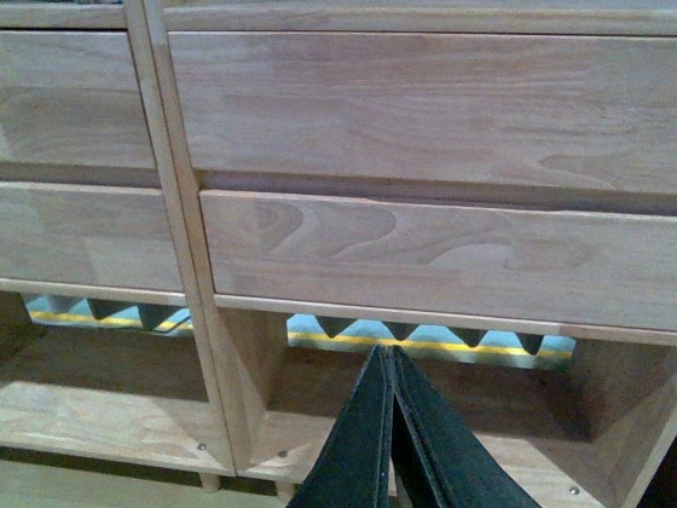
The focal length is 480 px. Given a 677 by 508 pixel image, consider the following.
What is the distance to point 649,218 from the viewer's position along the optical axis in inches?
17.05

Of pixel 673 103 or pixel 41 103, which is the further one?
pixel 41 103

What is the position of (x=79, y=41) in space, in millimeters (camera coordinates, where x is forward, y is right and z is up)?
(429, -232, 190)

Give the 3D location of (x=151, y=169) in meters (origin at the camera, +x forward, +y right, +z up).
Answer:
(0.495, -0.192, 0.086)

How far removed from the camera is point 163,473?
831 millimetres

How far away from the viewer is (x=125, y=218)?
529mm

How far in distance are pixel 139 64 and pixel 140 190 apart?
13.5 cm

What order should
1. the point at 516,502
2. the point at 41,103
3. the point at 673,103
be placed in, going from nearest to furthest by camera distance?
the point at 516,502, the point at 673,103, the point at 41,103

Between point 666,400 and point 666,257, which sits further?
point 666,400

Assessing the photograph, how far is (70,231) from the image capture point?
0.552 m

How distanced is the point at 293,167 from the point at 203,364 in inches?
12.10

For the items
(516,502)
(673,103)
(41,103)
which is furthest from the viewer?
(41,103)

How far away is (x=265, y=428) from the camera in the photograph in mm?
808

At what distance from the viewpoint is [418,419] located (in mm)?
77

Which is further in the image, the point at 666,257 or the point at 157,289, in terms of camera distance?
the point at 157,289

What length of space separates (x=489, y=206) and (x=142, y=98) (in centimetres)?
34.2

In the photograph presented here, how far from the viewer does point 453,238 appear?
47.5 centimetres

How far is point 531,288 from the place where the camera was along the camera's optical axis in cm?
49.1

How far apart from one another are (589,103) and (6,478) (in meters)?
1.030

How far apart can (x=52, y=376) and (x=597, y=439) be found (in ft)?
3.182

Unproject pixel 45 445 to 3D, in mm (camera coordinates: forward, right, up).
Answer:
(795, -486, -318)

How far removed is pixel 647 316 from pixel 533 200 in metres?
0.181

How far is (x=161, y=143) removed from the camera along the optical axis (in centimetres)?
46.3
